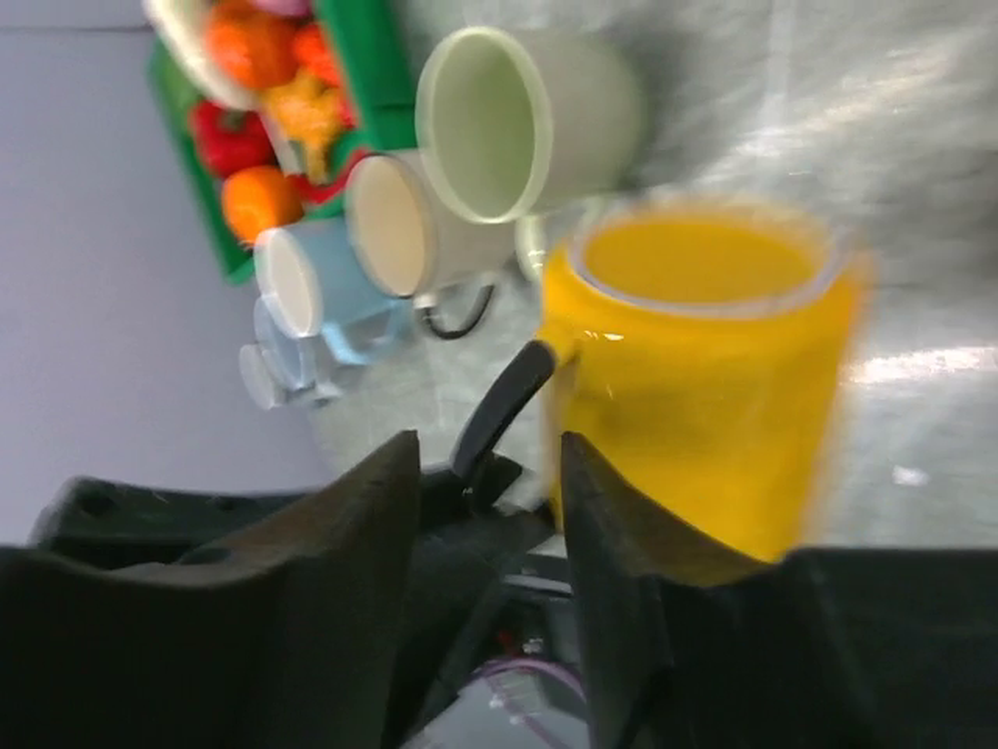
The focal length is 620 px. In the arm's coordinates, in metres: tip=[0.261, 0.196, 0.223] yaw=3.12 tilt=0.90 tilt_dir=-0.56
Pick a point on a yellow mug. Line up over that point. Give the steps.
Yellow mug: at (694, 336)
Going straight down, the gripper lands at: (579, 402)
Offset right in the picture ≈ 0.025 m
Offset up in the picture ≈ 0.025 m
Picture right, in the arm's axes = (cos(yaw), sin(yaw)) = (cos(3.12), sin(3.12)) = (-1.000, 0.022)
Picture up, in the arm's axes = (-sin(yaw), cos(yaw)) = (-0.022, -1.000)
Move = offset right × picture right + offset up × picture up = 0.025 × (-1.000, 0.022) + 0.025 × (-0.022, -1.000) = (-0.026, -0.024) m
Goal = tip + move = (0.261, 0.196) + (-0.026, -0.024) = (0.235, 0.172) m
Distance to move = √((-0.026)² + (-0.024)²) = 0.035 m
Lined up before moving (within 0.02 m)? 0.035 ≥ 0.02, so no
